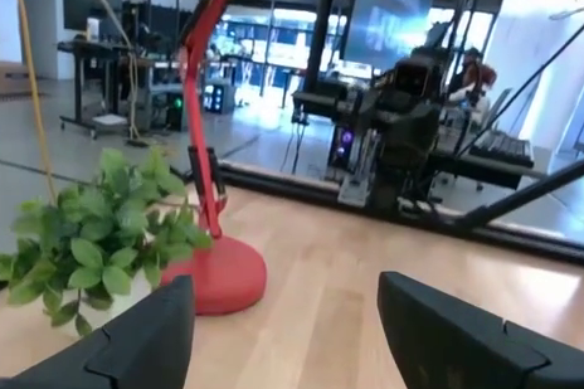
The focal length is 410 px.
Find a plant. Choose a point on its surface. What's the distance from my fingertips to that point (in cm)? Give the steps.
Where the fingertips would meet: pixel (283, 285), depth ≈ 11.0 cm
Plant: pixel (96, 237), depth ≈ 28.8 cm
Forward = object depth - fingertip depth = 28.8 - 11.0 = 17.8 cm
Right of the fingertips ≈ -11.6 cm
Down from the fingertips ≈ -0.3 cm
Distance = sqrt(forward^2 + right^2 + down^2) = sqrt(17.8^2 + (-11.6)^2 + (-0.3)^2) = 21.2 cm
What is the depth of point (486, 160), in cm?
108.8
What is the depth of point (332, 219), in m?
0.708
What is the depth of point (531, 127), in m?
4.506
